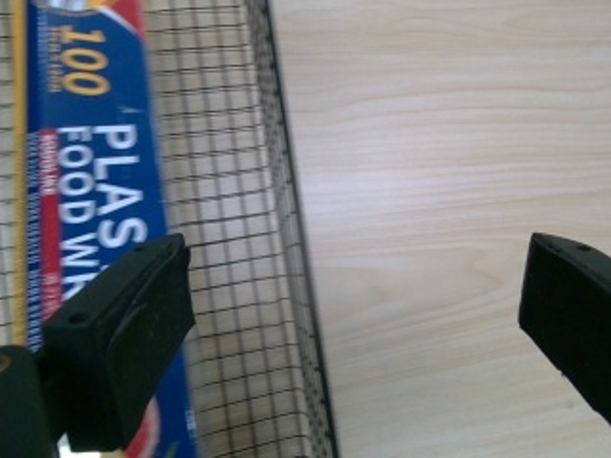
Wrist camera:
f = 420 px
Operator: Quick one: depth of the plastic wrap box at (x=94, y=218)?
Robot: 14.4 centimetres
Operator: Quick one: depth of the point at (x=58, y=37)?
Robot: 15.4 centimetres
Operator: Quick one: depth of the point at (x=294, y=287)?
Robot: 23.7 centimetres
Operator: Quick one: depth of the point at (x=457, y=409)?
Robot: 25.8 centimetres
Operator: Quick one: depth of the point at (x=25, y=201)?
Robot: 14.1 centimetres
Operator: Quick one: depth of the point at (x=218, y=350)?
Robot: 23.6 centimetres
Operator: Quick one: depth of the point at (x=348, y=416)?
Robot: 24.5 centimetres
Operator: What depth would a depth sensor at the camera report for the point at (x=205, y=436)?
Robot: 22.9 centimetres
